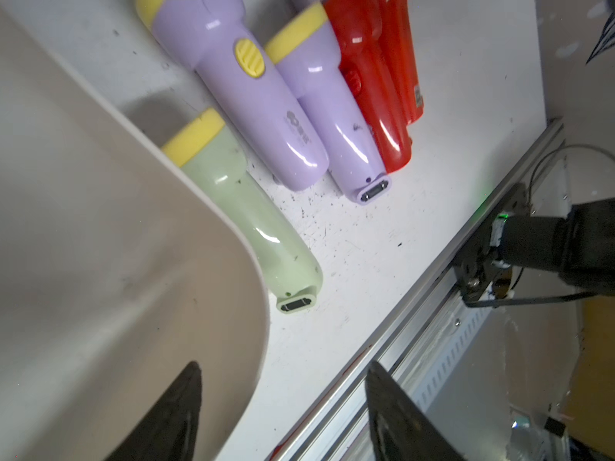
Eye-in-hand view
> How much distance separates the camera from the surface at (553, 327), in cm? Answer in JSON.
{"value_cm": 56.9}
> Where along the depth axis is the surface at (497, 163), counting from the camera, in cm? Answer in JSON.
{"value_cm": 38.8}
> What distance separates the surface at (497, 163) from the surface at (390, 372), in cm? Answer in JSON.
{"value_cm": 30.7}
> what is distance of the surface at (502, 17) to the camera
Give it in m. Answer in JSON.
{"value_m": 0.365}
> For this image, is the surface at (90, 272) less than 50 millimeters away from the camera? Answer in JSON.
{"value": false}
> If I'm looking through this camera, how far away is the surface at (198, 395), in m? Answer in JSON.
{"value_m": 0.089}
